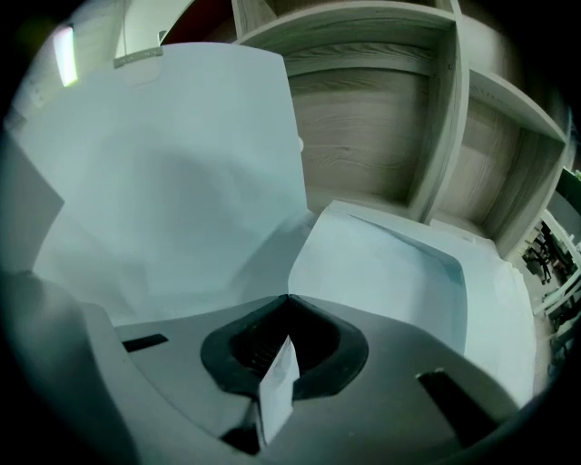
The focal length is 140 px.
Along the camera's viewing axis, the surface at x=398, y=165 is 24.5 centimeters out.
The estimated depth of the surface at x=394, y=210 from the camera is 26.6 centimeters.
The camera is separated from the surface at x=410, y=182 by 24.9 centimeters.
From the viewpoint of this photo, the surface at x=297, y=105 is 25.9 centimeters away.
Seen from the camera, the surface at x=327, y=138 lies at a depth of 28.5 centimeters.
Straight-line distance, the surface at x=410, y=182 to the surface at x=297, y=105: 32.1 centimeters.
The depth of the surface at x=370, y=129 is 22.8 centimeters.
The surface at x=300, y=117 is at a depth of 27.6 centimeters.
